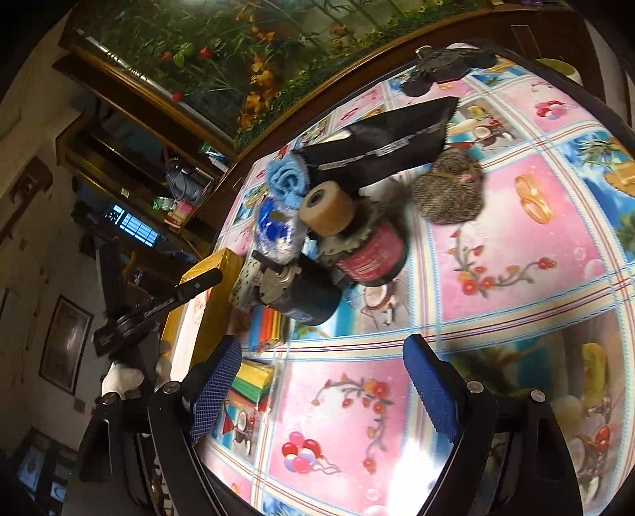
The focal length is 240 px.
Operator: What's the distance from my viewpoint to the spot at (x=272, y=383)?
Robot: approximately 22.1cm
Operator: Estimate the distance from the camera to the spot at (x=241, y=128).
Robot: approximately 130.7cm
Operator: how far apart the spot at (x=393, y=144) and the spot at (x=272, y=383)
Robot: approximately 23.1cm
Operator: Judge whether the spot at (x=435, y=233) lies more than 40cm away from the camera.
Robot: no
